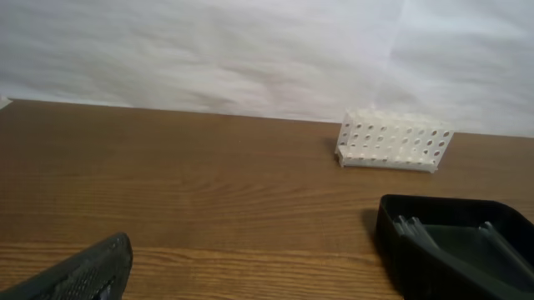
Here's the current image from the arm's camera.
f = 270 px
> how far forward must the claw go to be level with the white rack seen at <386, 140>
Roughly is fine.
The white rack seen at <386, 140>: 36 cm.
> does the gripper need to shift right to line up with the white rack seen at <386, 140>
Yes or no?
Yes.
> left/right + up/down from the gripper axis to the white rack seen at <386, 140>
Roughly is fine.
It's 20 cm to the right and 11 cm down.
